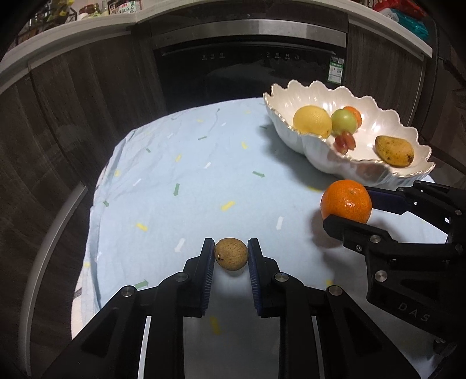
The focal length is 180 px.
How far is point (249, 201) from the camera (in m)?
0.186
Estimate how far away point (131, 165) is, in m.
0.237
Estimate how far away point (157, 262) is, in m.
0.145
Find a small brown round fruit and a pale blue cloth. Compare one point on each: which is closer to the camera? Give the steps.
Small brown round fruit: at (230, 252), depth ≈ 10.7 cm
Pale blue cloth: at (144, 231), depth ≈ 16.6 cm
Comparison: 10.7 < 16.6
Closer to the camera: small brown round fruit
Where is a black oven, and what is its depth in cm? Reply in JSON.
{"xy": [212, 62], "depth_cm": 42.3}
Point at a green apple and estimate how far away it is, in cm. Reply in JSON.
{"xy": [343, 120], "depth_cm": 22.0}
